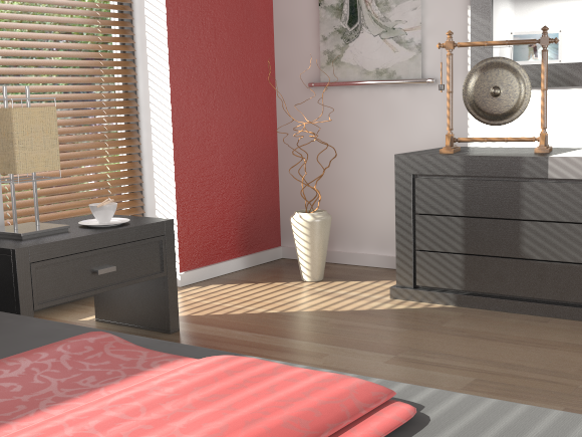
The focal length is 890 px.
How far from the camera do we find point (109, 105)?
3.95 m

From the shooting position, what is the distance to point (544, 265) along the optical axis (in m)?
3.35

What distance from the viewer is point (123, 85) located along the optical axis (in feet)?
13.2

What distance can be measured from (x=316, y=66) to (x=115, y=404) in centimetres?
322

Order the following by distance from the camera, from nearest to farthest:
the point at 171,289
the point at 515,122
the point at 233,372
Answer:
the point at 233,372 < the point at 171,289 < the point at 515,122

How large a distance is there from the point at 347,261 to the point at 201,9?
4.67 ft

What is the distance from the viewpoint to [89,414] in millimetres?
1440

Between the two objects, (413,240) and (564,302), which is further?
(413,240)

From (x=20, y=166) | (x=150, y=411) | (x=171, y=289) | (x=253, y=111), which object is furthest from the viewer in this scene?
(x=253, y=111)

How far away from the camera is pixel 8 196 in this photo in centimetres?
355

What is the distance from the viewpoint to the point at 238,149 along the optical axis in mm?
4424

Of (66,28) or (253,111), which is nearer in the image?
(66,28)

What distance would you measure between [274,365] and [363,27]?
2.89 metres

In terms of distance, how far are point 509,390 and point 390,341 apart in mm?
622

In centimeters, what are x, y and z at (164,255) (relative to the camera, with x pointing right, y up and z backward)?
(-46, -14, -324)

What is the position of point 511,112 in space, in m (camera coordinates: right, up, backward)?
(0.89, 0.43, -3.59)

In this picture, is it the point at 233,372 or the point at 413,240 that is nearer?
the point at 233,372

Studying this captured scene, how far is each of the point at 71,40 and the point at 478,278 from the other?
198 cm

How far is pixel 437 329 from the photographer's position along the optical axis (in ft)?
10.6

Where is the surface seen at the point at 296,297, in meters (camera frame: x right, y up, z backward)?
(0.02, -0.34, -3.81)

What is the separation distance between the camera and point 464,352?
2.94 metres

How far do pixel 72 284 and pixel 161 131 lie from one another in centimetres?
132

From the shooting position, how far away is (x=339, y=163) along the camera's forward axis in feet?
14.7
